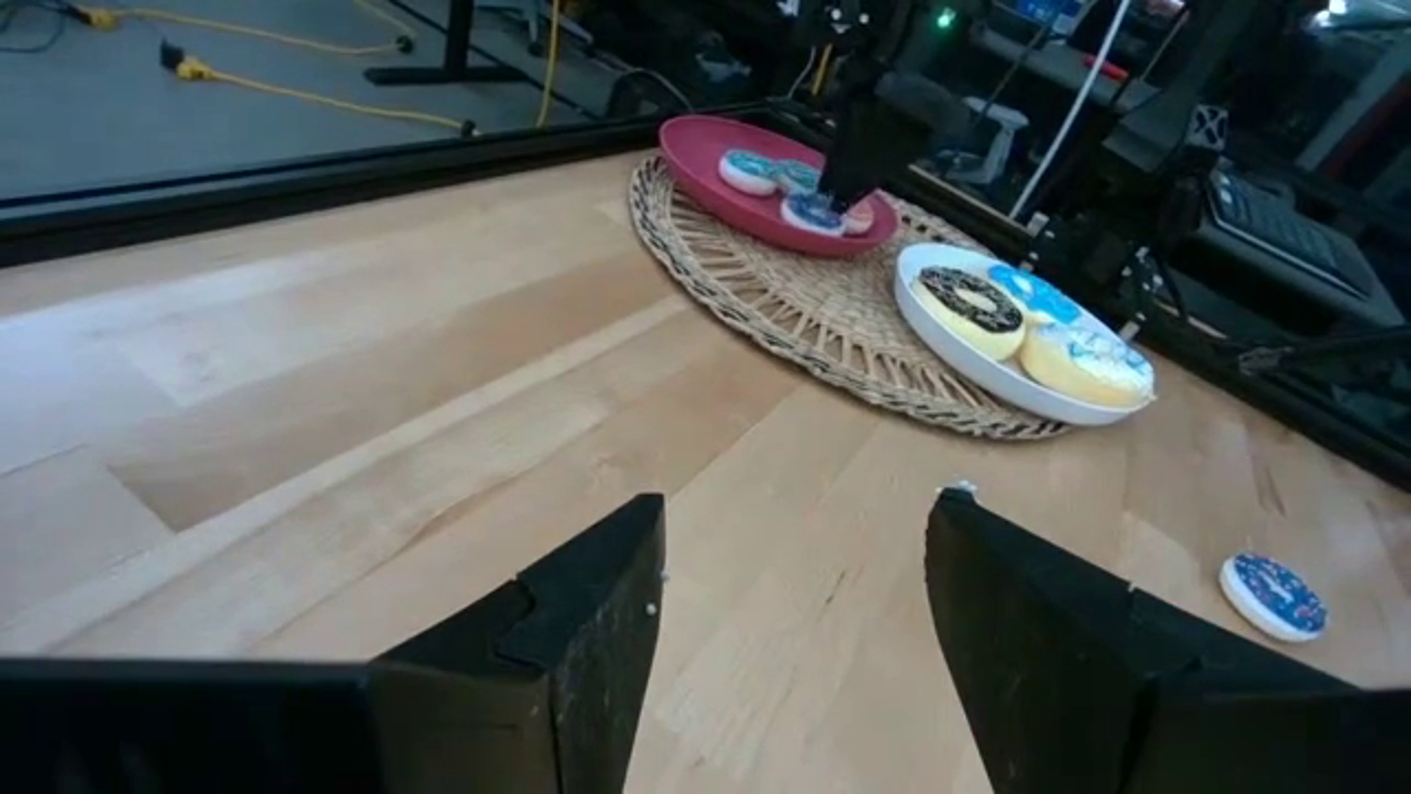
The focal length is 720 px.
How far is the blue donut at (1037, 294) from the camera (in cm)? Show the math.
Physical size ≈ 7.0 cm
Edges: (993, 267), (1073, 321)
Size in pixels = √((1073 − 993)² + (321 − 267)²) = 97 px
Distance from the camera = focal length × physical size / size in pixels = 720 × 7.0 / 97 = 52.0 cm
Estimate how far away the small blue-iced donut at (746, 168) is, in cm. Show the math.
Physical size ≈ 4.8 cm
Edges: (719, 162), (778, 182)
Size in pixels = √((778 − 719)² + (182 − 162)²) = 62 px
Distance from the camera = focal length × physical size / size in pixels = 720 × 4.8 / 62 = 55.7 cm
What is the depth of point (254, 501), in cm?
22.5
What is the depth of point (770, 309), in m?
0.44
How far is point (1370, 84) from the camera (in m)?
3.05
